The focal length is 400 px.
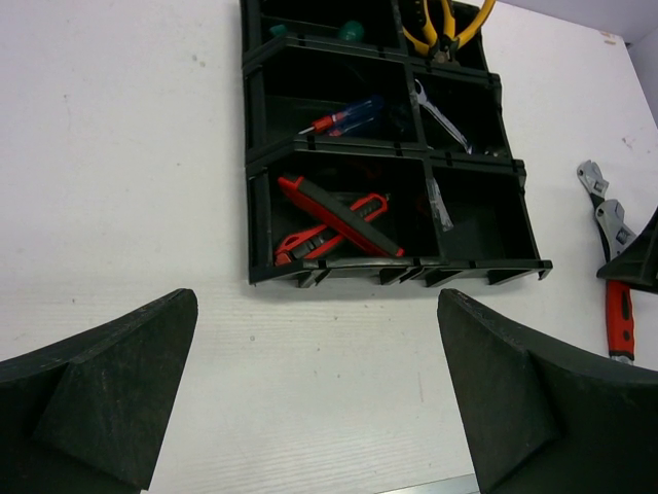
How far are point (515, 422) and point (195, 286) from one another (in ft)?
1.071

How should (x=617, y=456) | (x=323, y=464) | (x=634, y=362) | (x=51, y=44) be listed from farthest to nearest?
(x=634, y=362) → (x=51, y=44) → (x=323, y=464) → (x=617, y=456)

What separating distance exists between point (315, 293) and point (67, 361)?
0.328 metres

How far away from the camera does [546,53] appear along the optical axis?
0.675 m

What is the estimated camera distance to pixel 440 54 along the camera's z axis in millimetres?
502

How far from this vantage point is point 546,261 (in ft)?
1.375

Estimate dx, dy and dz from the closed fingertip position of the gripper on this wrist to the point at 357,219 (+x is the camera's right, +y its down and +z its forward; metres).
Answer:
(0.030, -0.048, 0.239)

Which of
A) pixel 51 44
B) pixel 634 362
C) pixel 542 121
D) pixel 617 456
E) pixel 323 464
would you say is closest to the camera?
pixel 617 456

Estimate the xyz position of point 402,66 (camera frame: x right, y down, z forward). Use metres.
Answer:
(0.076, -0.201, 0.431)

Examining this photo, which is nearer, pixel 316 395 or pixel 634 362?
pixel 316 395

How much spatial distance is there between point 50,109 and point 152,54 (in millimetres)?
120

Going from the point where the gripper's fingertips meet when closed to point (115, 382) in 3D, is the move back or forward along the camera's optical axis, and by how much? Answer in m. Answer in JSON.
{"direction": "back", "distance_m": 0.055}

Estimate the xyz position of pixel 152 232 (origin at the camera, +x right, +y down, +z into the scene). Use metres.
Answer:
(-0.167, -0.019, 0.371)

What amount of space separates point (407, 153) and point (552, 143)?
342 millimetres

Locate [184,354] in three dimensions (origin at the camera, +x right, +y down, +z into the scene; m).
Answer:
(-0.051, 0.036, 0.139)

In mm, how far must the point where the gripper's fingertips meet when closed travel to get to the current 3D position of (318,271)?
189

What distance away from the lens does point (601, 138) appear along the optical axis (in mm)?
651

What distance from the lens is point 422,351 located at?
424 mm

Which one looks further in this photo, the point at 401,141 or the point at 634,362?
the point at 634,362

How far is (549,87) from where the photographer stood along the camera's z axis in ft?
2.120

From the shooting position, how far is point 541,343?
91mm

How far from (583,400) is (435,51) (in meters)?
0.521

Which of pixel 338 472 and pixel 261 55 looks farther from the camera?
pixel 261 55

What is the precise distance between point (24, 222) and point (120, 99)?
15.2cm

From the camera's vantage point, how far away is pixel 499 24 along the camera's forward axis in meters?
0.656

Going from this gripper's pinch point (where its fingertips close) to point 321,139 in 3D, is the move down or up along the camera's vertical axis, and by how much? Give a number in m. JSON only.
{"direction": "up", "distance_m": 0.120}

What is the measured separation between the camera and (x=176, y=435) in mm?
327
